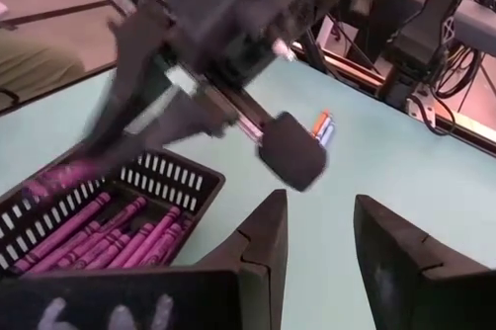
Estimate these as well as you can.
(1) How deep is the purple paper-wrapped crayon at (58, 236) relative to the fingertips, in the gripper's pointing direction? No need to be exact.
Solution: 10cm
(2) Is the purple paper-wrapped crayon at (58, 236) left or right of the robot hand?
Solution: left
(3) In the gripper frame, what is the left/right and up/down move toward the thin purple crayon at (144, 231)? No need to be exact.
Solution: left 13cm / down 9cm
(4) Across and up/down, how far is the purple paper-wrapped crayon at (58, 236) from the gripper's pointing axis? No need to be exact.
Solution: left 18cm / down 8cm
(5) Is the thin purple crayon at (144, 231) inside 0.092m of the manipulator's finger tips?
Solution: nope
